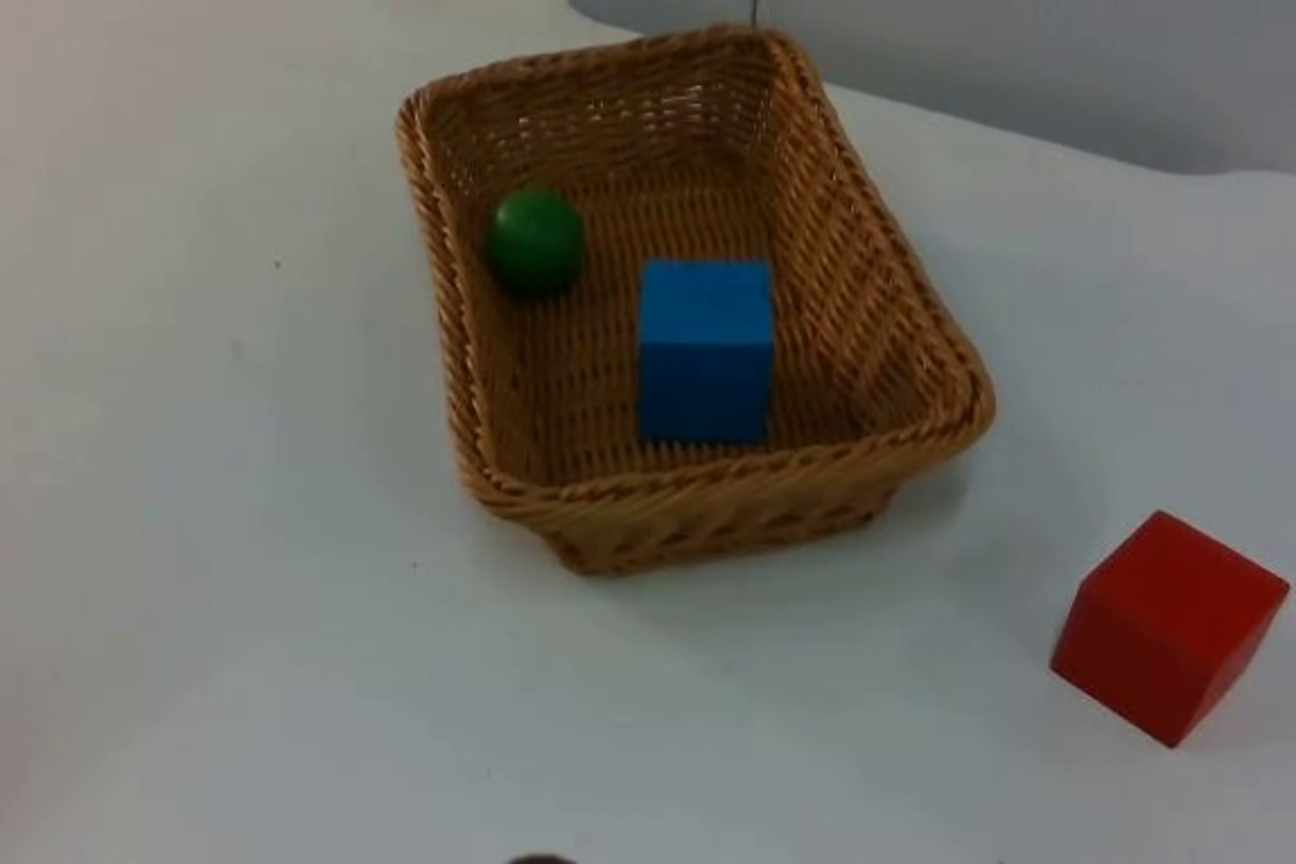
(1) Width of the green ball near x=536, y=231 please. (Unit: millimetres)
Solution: The green ball near x=536, y=231 is roughly 42 mm across.
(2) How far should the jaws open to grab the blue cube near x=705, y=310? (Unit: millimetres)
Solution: The true width of the blue cube near x=705, y=310 is 49 mm.
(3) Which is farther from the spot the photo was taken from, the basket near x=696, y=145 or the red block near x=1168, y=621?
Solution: Checking the basket near x=696, y=145 against the red block near x=1168, y=621, the farther from the camera turns out to be the basket.
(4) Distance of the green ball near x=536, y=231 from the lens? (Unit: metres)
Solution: From where the picture was taken, the green ball near x=536, y=231 is about 0.59 m away.
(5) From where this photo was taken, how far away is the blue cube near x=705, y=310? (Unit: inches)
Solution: Relative to the camera, the blue cube near x=705, y=310 sits at a depth of 21 in.
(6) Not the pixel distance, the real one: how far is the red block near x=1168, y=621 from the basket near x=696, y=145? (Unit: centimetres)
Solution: The direct distance between the red block near x=1168, y=621 and the basket near x=696, y=145 works out to 35 cm.
